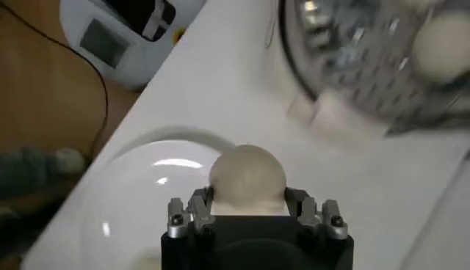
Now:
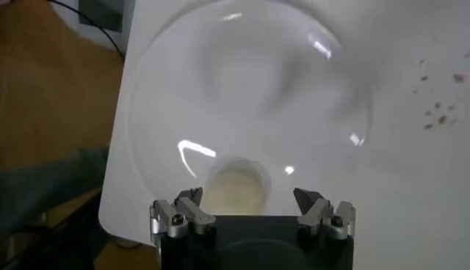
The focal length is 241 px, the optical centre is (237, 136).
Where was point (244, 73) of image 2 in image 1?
[190, 190]
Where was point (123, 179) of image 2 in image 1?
[63, 236]
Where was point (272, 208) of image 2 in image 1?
out of view
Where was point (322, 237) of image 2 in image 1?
on the gripper
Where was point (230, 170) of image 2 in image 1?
[154, 257]
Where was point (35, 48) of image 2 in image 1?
[23, 37]
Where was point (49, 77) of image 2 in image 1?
[24, 68]
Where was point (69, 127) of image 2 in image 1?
[21, 120]
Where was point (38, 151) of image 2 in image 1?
out of view
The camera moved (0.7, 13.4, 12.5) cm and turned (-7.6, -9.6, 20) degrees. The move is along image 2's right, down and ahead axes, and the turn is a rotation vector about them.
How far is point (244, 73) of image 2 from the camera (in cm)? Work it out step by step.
Match in image 1: (190, 190)
Lens distortion: small
With the camera's turn undone = (190, 190) rotated by (7.6, 9.6, -20) degrees = (246, 163)
Parallax in y = 163 − 73 = 90 px
Pixels from centre = 163 − 136 = 27 px
Depth = (focal length × move down − pixels from centre × move ahead) ÷ parallax = (241 × 13.4 − 27 × 12.5) ÷ 90 = (3229.4 − 337.5) ÷ 90 = 2891.9 ÷ 90 = 32.1 cm
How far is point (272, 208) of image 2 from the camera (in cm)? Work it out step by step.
Match in image 1: out of view, so can't triangulate
Estimated depth ≈ 34.1 cm
